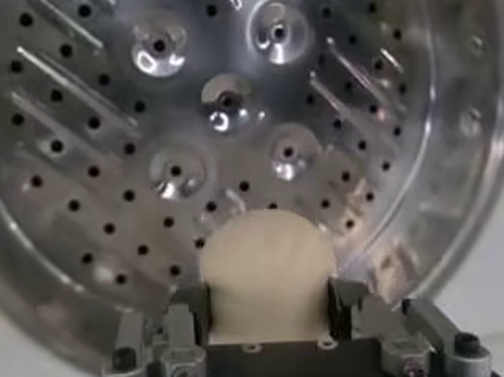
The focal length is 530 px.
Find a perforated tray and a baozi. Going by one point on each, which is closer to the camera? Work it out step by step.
Perforated tray: pixel (210, 97), depth ≈ 31.3 cm
Baozi: pixel (268, 271), depth ≈ 22.3 cm
Comparison: 22.3 < 31.3
Closer to the camera: baozi
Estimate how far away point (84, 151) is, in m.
0.301
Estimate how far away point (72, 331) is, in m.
0.251
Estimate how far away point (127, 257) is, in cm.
32.2
